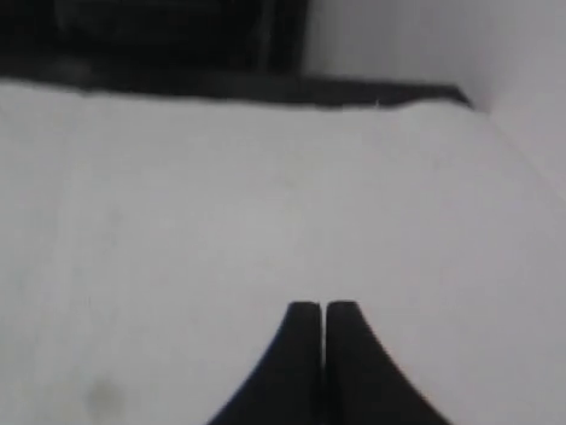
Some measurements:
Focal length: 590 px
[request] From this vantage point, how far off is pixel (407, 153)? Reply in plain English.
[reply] Maybe 63.5 cm.
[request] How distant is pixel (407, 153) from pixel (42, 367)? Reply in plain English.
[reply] Best guess: 41.9 cm.
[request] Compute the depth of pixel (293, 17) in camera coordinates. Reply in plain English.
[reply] That's 133.5 cm.
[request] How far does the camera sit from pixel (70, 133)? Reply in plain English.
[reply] The depth is 61.5 cm.
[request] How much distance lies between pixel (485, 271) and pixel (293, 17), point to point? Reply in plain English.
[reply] 100.9 cm
